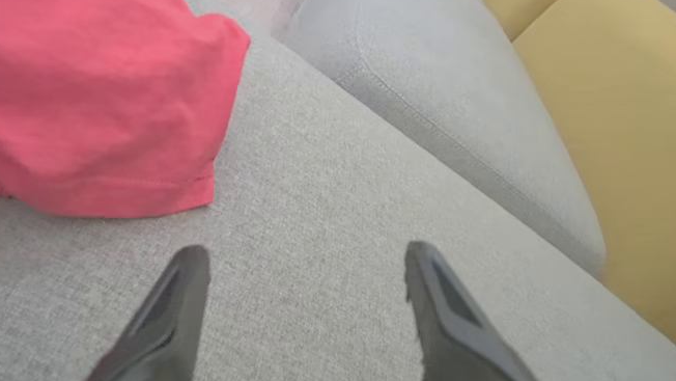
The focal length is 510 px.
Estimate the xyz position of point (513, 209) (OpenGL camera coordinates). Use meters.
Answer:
(0.253, -0.028, -0.750)

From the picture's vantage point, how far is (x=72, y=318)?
16.5 cm

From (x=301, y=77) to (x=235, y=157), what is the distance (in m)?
0.153

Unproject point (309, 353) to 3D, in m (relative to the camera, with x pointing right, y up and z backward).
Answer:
(-0.013, -0.071, -0.219)

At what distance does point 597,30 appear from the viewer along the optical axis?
4.465 ft

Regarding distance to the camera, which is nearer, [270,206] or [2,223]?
[2,223]

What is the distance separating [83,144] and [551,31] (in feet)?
5.294

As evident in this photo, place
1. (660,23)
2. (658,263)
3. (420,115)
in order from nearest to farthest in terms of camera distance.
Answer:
(420,115), (658,263), (660,23)

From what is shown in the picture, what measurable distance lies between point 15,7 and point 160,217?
0.095 m

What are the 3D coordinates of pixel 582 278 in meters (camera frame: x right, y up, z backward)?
(0.245, -0.089, -0.521)

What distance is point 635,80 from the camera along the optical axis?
1.124 metres

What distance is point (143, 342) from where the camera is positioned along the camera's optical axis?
0.077 metres

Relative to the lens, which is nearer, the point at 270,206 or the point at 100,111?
the point at 100,111

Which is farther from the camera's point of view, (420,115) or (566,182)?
(566,182)

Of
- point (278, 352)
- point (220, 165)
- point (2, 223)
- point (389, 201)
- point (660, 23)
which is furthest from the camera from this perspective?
point (660, 23)

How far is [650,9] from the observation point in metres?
1.293

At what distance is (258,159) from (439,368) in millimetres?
214

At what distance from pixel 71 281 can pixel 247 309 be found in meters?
0.071

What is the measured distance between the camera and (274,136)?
308mm

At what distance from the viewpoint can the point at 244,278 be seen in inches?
8.69

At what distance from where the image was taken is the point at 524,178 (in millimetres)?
758

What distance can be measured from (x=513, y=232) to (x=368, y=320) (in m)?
0.268

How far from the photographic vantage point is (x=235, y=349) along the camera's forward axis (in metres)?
0.197
